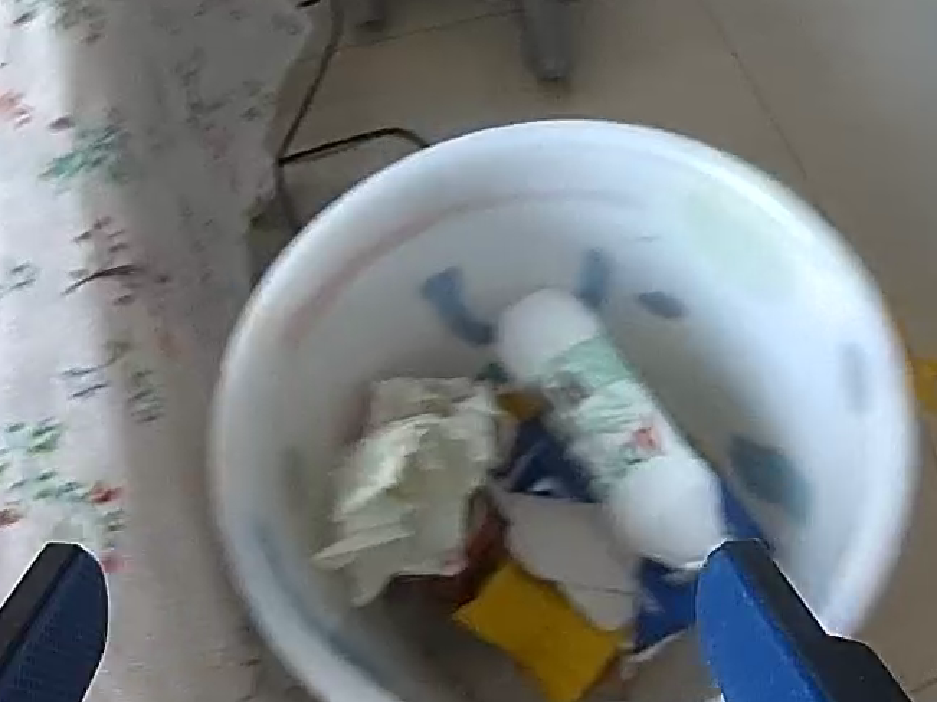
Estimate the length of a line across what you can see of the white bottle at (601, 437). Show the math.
Physical size ≈ 3.7 cm
Opposite edges: (568, 461), (657, 399)
Size in the image = sqrt((657 - 568)^2 + (461 - 399)^2) = 108 px
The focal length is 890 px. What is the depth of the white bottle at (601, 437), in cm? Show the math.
Distance = focal length * physical size / size in the image = 890 * 3.7 / 108 = 30.5 cm
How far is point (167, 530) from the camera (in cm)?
21.5
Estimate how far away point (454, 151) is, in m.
0.267
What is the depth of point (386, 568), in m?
0.275
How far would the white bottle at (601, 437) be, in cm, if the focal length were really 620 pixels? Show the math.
Distance = focal length * physical size / size in the image = 620 * 3.7 / 108 = 21.2 cm
